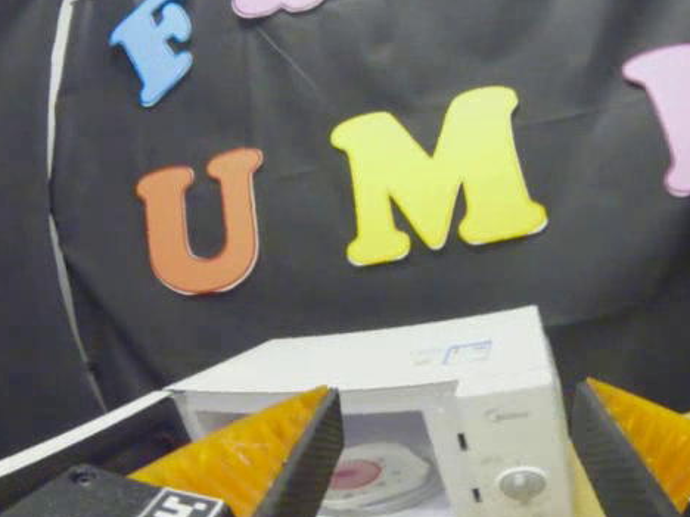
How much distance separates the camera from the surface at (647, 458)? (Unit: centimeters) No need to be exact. 9
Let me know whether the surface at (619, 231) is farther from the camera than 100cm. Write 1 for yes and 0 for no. 0
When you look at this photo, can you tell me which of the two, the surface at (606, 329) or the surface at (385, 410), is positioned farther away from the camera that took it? surface at (606, 329)
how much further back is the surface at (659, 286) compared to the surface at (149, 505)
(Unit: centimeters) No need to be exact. 55
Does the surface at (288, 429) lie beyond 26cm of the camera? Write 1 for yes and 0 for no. 0
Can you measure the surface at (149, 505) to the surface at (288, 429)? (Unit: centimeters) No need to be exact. 6
